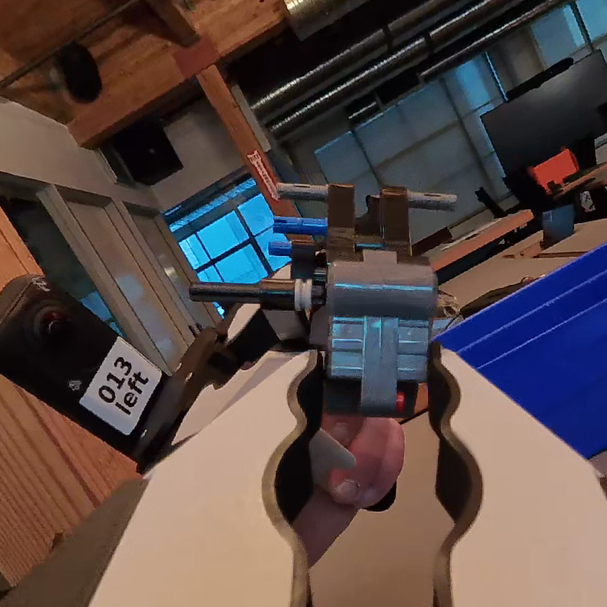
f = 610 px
Does point (599,186) appear closer to the camera than point (376,368) in this picture? Write 1 for yes and 0 for no.
Answer:
0
Not the pixel distance, the real one: how far is point (376,368) from point (81,252)? Write numbers in words.
Answer:
four hundred seventy-one centimetres
Between point (81,252) and point (78,418), which is nearer the lens?
Answer:
point (78,418)
